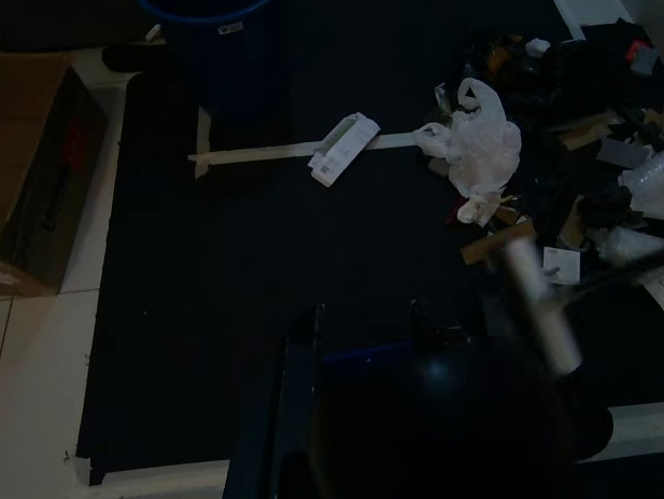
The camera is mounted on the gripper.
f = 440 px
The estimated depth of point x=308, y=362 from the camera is 91 millimeters.
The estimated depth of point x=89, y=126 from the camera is 825 millimeters.
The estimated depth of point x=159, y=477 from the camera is 605 millimeters.
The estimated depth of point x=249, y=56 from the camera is 730 millimeters.
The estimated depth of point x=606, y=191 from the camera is 681 millimeters.
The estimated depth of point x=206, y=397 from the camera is 645 millimeters.
